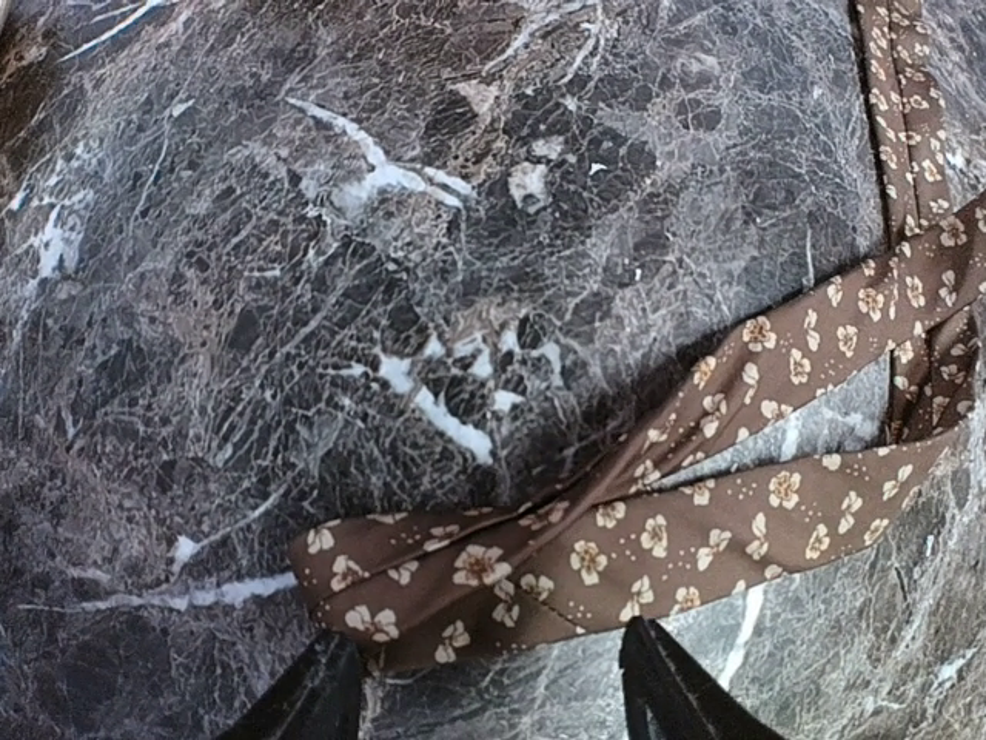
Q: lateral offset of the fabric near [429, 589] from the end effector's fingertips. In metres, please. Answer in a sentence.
Relative to the jaws, the side-to-side position of the fabric near [429, 589] is 0.014 m left.
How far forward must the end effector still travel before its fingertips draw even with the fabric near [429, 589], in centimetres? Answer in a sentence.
In the gripper's forward direction, the gap from the tips to the fabric near [429, 589] measures 2.0 cm.
